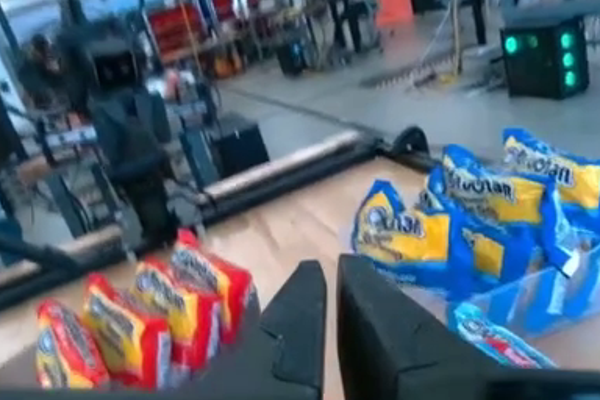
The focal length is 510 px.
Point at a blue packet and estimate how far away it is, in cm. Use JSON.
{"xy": [511, 199], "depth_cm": 35.6}
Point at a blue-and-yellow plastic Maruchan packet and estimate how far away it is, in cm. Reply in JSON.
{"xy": [407, 239], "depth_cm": 36.3}
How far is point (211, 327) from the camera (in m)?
0.37
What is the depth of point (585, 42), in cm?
295.6
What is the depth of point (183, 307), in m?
0.38
